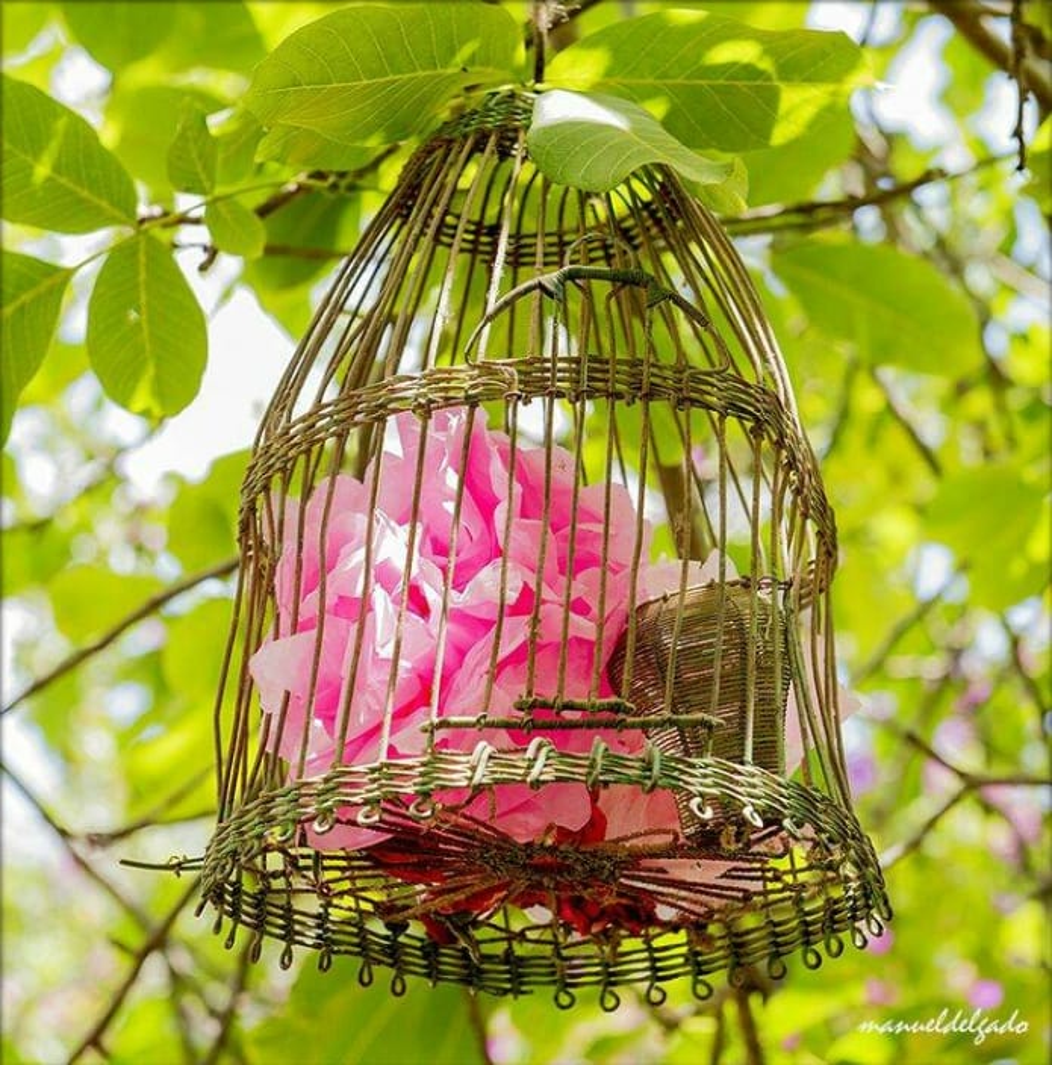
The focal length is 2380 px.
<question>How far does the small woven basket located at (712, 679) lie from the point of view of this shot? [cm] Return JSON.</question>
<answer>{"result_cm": 89.8}</answer>
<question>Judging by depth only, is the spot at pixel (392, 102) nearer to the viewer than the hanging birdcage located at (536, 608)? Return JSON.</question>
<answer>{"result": false}</answer>
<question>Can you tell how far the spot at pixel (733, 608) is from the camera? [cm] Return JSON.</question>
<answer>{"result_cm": 91.8}</answer>
